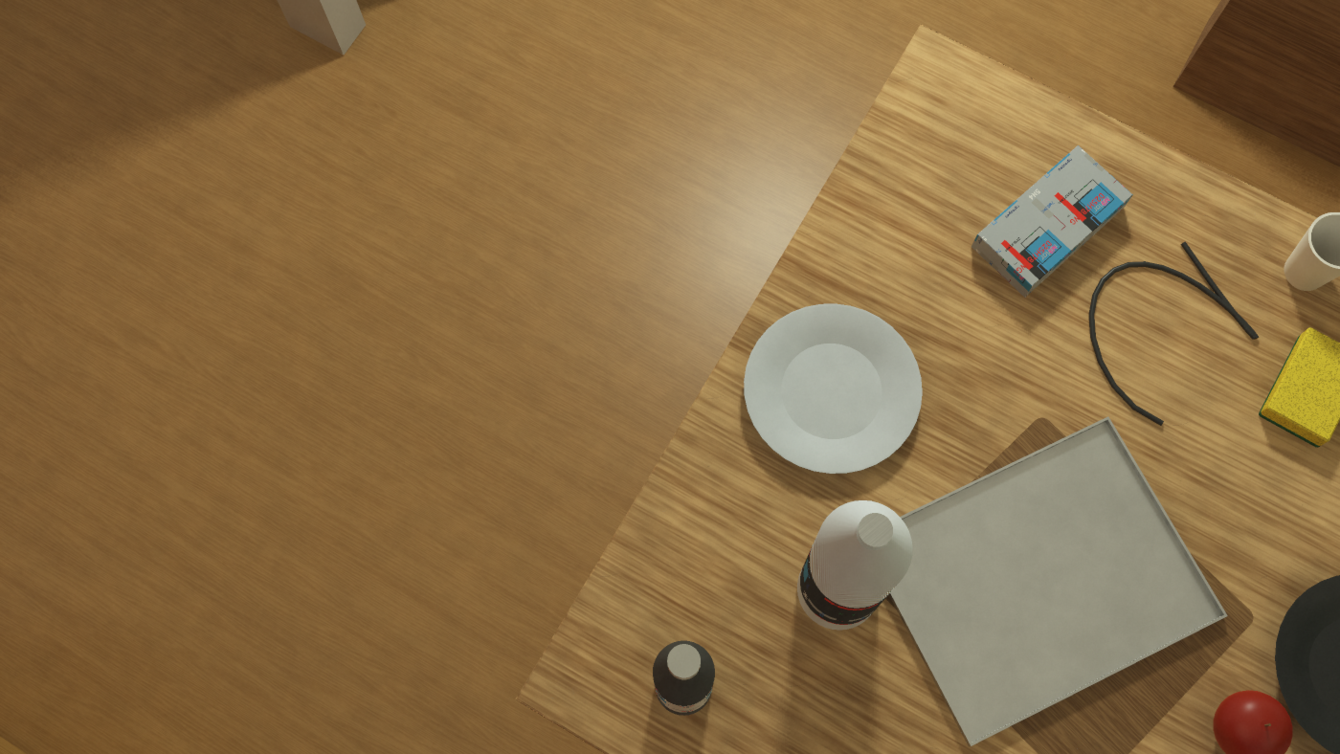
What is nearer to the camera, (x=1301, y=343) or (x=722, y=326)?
(x=1301, y=343)

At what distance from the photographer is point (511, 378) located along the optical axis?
2597 millimetres

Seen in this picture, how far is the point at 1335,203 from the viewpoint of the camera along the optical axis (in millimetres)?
2691

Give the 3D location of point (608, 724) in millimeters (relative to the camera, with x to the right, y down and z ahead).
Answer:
(-64, 363, 1482)

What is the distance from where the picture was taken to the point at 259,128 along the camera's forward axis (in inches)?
108.56

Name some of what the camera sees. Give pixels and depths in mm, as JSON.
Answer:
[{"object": "tray", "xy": [1046, 581], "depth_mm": 1521}, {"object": "plate", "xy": [833, 388], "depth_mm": 1588}]

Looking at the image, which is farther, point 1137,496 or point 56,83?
point 56,83

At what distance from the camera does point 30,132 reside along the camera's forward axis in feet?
9.052

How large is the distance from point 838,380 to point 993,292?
0.210m

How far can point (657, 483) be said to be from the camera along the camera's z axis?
1.560 m

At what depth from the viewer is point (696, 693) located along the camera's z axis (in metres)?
1.340

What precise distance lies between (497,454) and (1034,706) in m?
1.292

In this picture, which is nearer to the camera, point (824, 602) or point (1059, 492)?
point (824, 602)

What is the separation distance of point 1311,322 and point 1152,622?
40.2 centimetres

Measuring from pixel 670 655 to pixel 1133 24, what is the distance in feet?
6.651

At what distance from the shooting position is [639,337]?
8.594 feet

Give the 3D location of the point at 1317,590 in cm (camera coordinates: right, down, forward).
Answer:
(68.3, 22.6, 149.7)

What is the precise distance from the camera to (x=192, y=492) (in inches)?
99.86
